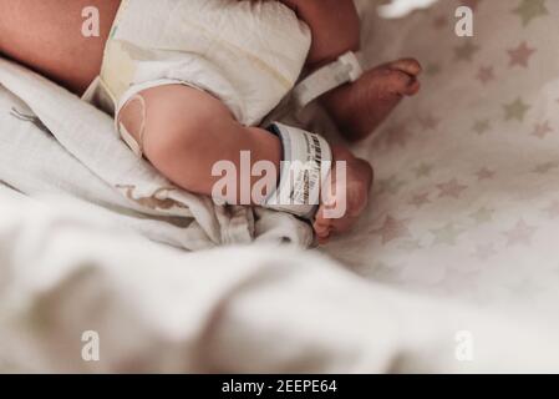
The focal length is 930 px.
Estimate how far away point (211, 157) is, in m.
0.52
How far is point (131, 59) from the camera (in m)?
0.56
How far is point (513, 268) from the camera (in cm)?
49.1
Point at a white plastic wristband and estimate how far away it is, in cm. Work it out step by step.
Position in the image: (300, 171)
Edge pixels: (298, 216), (303, 130)
Size in the image = √((303 - 298)² + (216 - 130)²) = 86 px
Actual size ≈ 5.0 cm
Distance = focal length · actual size / size in the image = 930 · 5.0 / 86 = 54.1 cm
